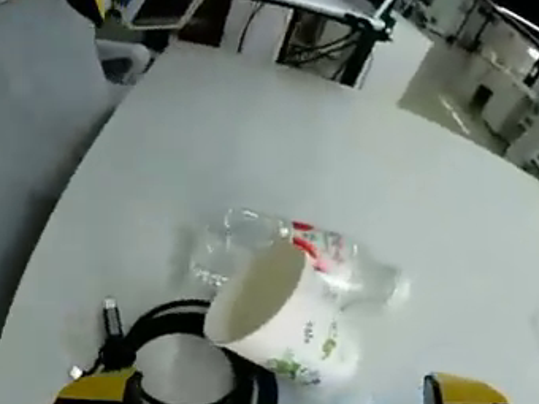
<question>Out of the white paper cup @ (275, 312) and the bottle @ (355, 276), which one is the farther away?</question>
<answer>The bottle.</answer>
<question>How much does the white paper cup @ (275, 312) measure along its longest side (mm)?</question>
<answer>About 90 mm.</answer>
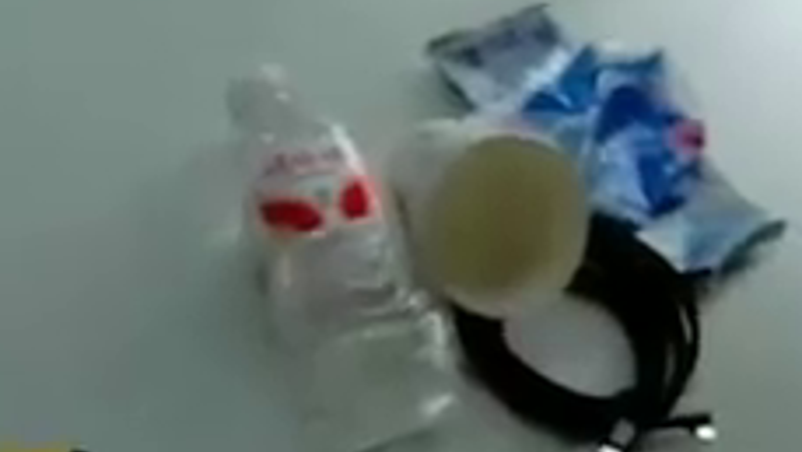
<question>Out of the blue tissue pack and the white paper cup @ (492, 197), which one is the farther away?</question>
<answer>The blue tissue pack.</answer>
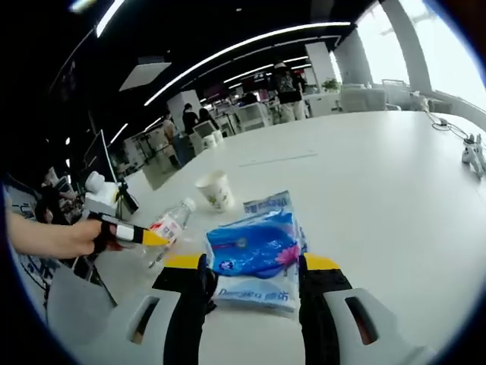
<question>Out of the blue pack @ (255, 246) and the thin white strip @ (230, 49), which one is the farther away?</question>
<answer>The thin white strip.</answer>
